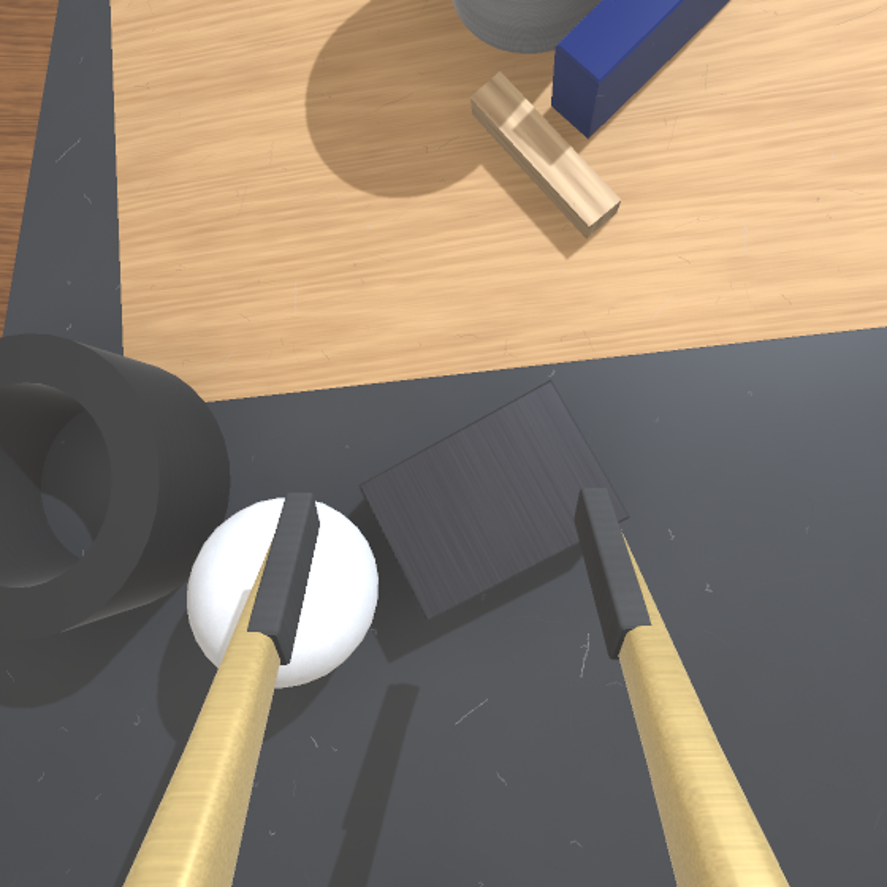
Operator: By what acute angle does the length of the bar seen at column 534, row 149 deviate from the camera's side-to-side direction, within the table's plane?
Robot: 51°
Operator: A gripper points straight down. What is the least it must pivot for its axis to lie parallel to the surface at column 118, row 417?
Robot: 90°
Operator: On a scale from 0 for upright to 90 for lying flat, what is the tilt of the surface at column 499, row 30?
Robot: 5°
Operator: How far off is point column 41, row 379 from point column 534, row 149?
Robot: 21 centimeters
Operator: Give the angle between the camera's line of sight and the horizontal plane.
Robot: 81°
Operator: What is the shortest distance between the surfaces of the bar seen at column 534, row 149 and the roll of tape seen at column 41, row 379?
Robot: 17 centimeters
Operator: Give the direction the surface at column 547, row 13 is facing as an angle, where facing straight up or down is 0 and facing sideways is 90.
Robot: 85°
